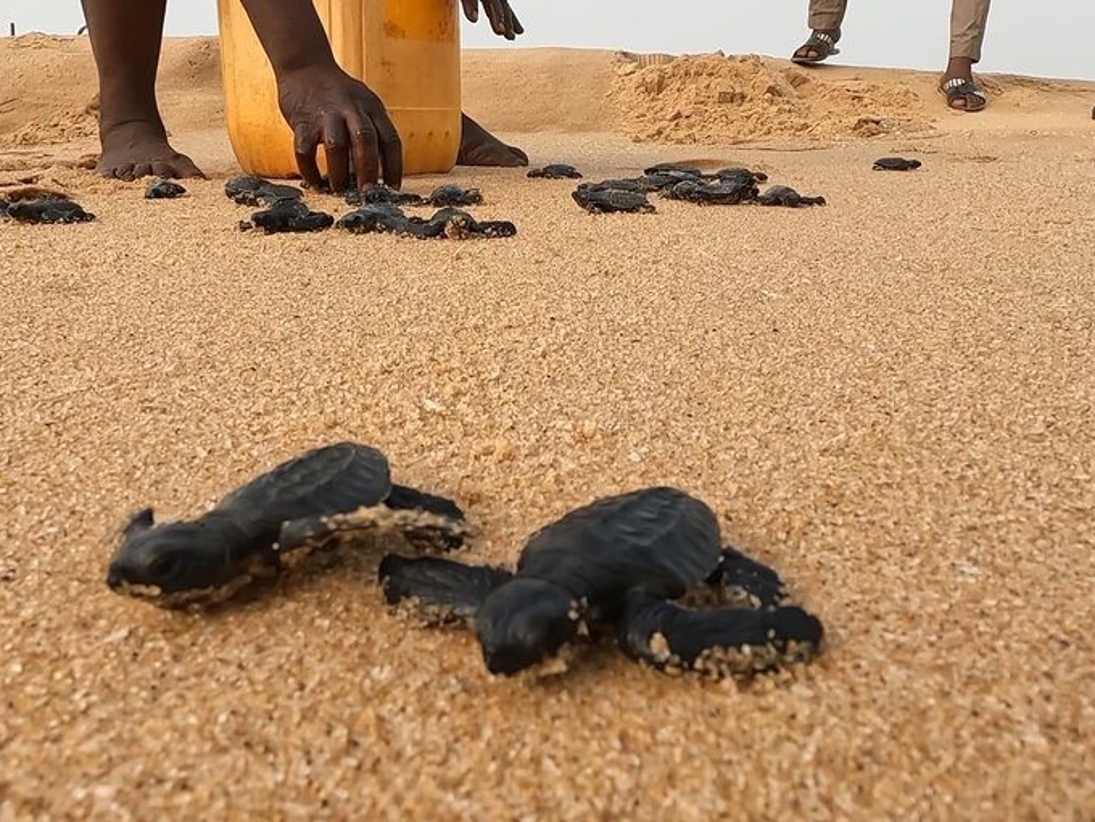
longest dimension the sea turtle hatchling near <615, 592>
Use meters. Leave out the unit. -> 0.075
